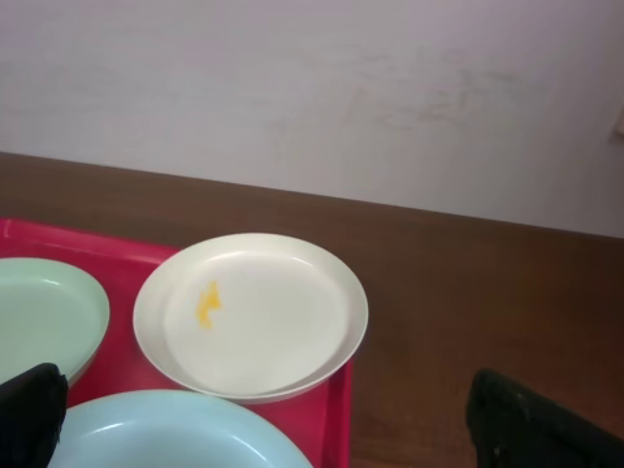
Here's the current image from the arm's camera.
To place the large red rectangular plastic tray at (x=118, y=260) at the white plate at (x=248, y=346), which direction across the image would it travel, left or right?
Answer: right
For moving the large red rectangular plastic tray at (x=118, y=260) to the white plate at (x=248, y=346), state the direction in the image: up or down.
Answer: down
